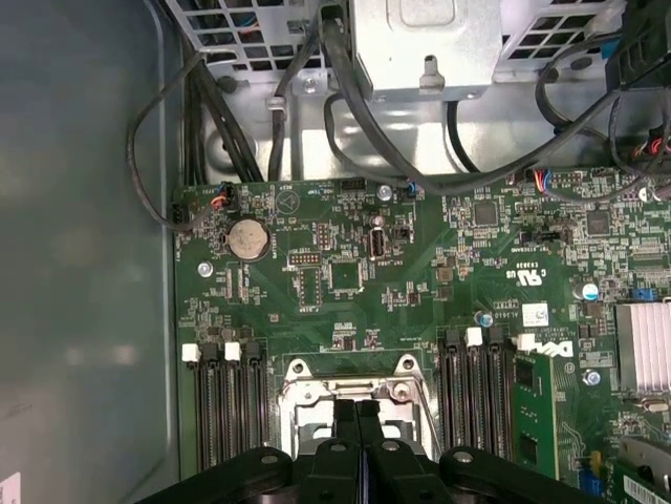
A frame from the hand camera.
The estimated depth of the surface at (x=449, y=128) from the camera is 8.7 inches.
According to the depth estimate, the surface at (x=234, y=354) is 7.7 inches from the camera.
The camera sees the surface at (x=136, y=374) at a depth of 7.0 inches.
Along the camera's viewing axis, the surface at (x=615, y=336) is 8.3 inches out.
